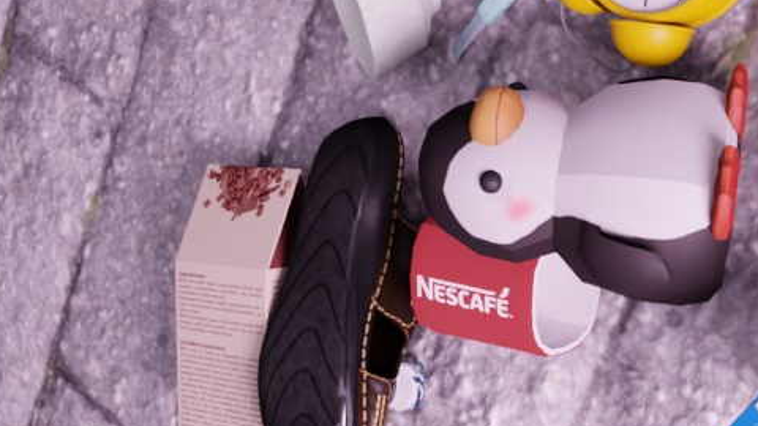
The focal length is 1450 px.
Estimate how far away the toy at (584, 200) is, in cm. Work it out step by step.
Opposite edges: (418, 185), (738, 185)
Physical size ≈ 18.6 cm
Apparent size = 738 - 418 = 320 px
Distance from the camera = focal length × physical size / apparent size = 1450 × 18.6 / 320 = 84.3 cm
